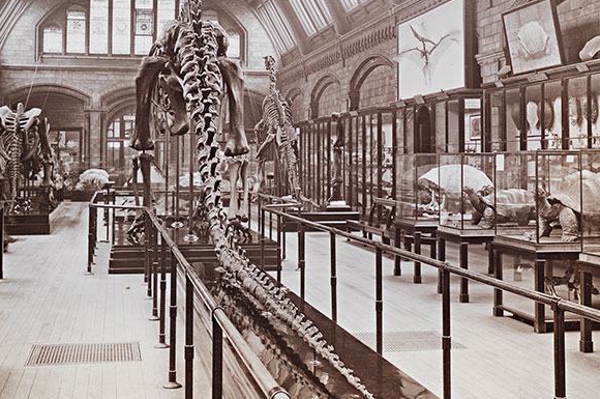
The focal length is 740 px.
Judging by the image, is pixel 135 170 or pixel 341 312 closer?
pixel 341 312

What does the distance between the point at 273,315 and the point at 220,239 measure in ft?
2.67

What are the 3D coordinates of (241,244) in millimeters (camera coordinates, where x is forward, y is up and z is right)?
(8173, -491, -644)

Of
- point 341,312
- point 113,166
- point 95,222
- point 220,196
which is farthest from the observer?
point 113,166

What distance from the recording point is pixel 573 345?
16.3 feet

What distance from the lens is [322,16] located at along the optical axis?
69.5 ft

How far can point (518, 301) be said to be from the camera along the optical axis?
20.8ft

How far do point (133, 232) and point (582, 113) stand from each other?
18.4 ft

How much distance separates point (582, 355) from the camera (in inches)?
184

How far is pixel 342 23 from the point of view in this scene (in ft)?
65.5

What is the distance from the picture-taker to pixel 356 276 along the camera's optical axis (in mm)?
8287

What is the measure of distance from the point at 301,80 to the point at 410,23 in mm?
8205

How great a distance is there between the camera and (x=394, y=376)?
353cm

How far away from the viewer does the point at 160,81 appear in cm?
795

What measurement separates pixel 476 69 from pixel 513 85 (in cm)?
277

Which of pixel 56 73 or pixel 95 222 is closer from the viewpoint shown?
pixel 95 222

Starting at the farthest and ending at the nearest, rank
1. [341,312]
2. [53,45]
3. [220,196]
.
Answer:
[53,45], [341,312], [220,196]

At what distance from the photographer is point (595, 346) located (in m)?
4.93

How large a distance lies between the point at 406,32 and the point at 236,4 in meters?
3.74

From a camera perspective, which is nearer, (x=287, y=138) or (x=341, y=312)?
(x=341, y=312)

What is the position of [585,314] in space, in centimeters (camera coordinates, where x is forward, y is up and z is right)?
(226, -35, 87)

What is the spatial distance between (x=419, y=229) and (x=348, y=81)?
12158 mm

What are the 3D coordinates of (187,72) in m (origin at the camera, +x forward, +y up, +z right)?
(5.83, 0.99, -0.87)
